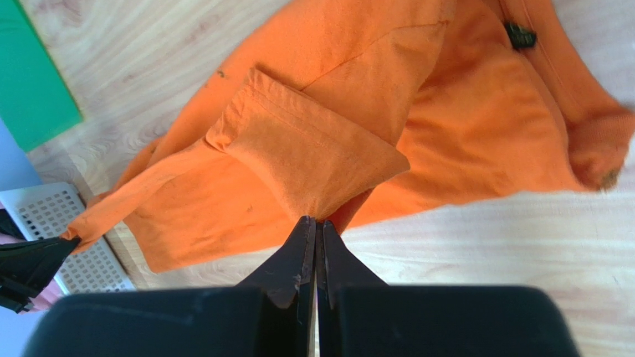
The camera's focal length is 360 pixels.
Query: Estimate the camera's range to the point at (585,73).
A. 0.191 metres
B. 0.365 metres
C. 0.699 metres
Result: A.
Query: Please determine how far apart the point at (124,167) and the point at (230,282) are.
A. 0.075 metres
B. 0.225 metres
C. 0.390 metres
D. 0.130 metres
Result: B.
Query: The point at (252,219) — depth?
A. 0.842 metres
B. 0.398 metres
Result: B.
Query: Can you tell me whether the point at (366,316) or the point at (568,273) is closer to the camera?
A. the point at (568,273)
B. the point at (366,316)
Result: B.
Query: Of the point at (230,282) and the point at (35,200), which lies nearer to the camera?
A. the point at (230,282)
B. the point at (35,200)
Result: A.
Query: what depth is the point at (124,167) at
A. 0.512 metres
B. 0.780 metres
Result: A.
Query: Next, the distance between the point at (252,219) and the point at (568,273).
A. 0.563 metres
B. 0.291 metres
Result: B.
